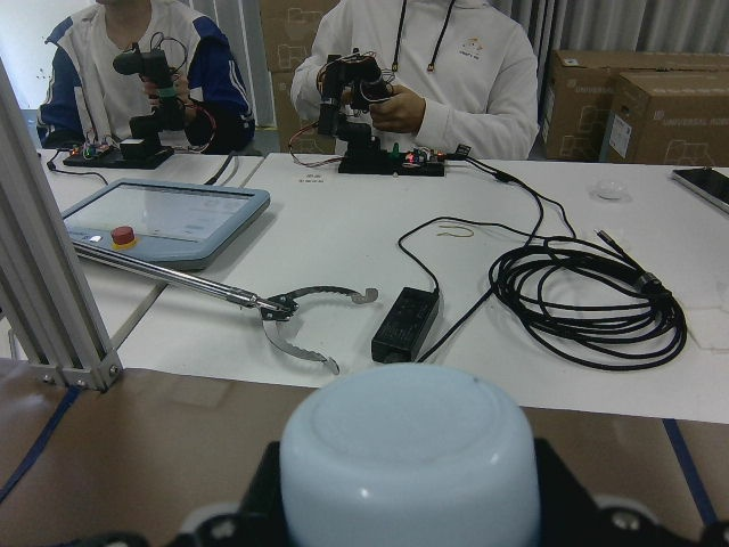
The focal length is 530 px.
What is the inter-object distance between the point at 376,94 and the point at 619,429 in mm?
839

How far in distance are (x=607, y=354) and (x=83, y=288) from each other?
1.686 ft

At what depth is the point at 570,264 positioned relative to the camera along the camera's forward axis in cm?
70.5

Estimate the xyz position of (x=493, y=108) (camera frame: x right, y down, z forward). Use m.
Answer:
(0.299, -0.389, 1.251)

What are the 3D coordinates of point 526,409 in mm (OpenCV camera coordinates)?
(127, 108, 421)

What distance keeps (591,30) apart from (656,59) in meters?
0.382

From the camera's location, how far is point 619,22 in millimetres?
2814

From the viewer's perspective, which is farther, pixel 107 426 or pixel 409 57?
pixel 409 57

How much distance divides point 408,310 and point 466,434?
0.484 meters

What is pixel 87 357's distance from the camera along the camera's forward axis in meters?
0.422

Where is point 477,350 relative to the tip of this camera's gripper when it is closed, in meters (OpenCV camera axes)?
(0.111, 0.028, 0.428)

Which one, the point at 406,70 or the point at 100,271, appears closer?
the point at 100,271

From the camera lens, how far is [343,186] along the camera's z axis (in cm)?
94.3

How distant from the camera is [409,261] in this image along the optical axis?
2.421 feet

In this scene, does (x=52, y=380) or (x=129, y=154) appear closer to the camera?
(x=52, y=380)

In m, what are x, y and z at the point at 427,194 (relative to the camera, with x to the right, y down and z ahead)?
(0.104, -0.136, 0.909)

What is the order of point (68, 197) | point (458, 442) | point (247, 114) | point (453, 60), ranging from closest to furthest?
point (458, 442) → point (68, 197) → point (453, 60) → point (247, 114)

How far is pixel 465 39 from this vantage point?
1.214 m

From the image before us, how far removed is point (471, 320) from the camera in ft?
2.069

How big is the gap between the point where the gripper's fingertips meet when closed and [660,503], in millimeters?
283

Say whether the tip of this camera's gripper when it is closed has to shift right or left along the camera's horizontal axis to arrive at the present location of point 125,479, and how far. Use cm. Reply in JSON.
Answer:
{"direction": "left", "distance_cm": 18.4}

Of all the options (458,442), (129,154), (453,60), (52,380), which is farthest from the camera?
(453,60)

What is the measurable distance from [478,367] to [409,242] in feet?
0.867

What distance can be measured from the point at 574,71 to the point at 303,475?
2.897 m

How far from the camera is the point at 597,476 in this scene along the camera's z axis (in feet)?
1.216

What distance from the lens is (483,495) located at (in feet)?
0.347

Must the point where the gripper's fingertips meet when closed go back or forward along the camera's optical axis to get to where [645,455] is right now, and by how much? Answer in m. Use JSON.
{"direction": "forward", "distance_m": 0.223}
